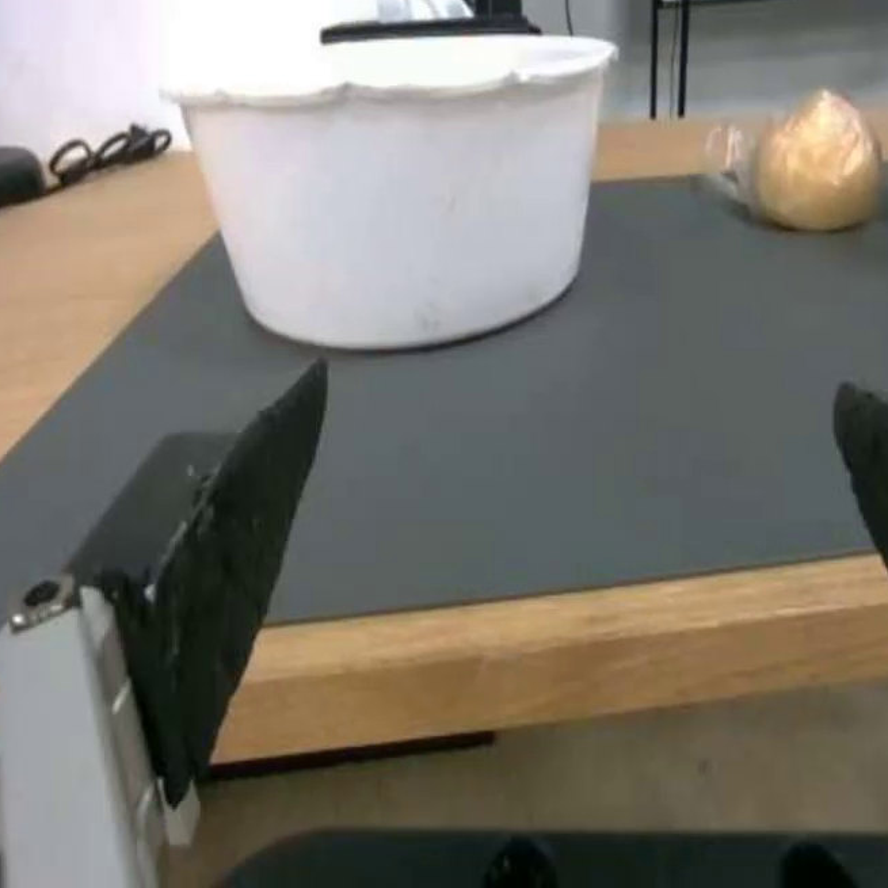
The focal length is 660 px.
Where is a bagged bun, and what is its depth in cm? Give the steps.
Pixel: (819, 157)
Opposite edges: (754, 160), (880, 160)
Apparent span = 880 − 754 = 126 px
True span ≈ 7.5 cm
Depth = focal length × true span / apparent span = 660 × 7.5 / 126 = 39.3 cm
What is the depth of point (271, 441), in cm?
10.7
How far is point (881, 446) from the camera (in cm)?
11.0
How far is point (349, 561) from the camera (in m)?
0.20
